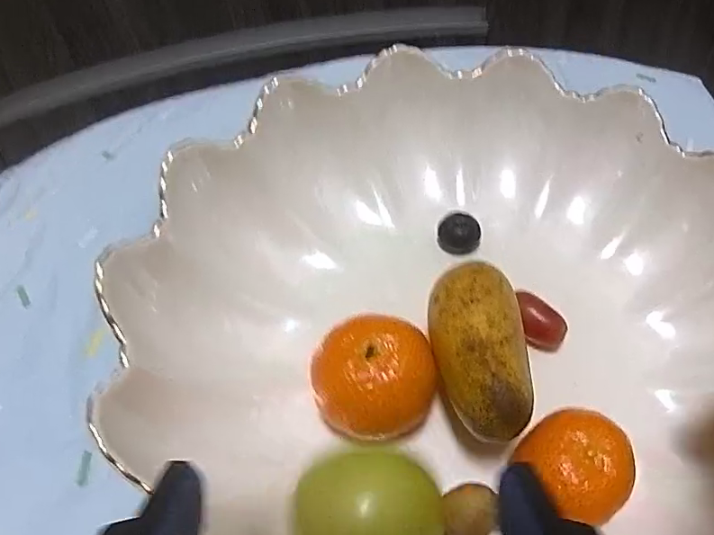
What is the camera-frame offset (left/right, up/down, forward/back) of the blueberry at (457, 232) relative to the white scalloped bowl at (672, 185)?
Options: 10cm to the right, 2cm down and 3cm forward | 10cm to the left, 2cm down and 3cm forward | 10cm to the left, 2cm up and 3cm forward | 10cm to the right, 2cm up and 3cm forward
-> 10cm to the left, 2cm down and 3cm forward
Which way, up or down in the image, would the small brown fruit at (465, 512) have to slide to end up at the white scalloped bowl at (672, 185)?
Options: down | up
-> up
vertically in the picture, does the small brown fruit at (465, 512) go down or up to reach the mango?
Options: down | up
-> up
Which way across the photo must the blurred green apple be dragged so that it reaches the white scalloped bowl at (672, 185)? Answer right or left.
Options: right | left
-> right
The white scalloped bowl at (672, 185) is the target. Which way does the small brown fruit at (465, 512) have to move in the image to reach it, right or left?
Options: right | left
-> right
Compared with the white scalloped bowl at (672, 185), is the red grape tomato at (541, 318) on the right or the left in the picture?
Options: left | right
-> left
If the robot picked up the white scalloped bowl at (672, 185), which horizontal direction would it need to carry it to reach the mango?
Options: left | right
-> left
